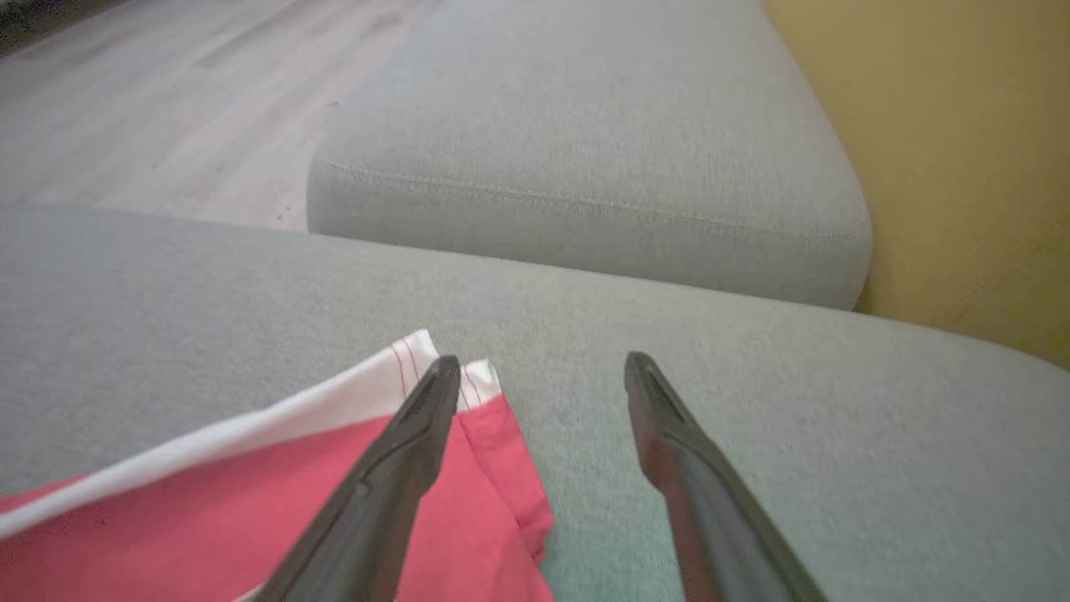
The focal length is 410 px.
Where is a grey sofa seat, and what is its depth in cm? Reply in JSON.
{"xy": [592, 135], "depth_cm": 37.1}
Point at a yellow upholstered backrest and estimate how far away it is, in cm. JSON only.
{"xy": [938, 73], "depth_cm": 36.7}
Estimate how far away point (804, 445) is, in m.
0.180
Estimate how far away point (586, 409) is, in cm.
18.4
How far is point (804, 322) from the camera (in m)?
0.238
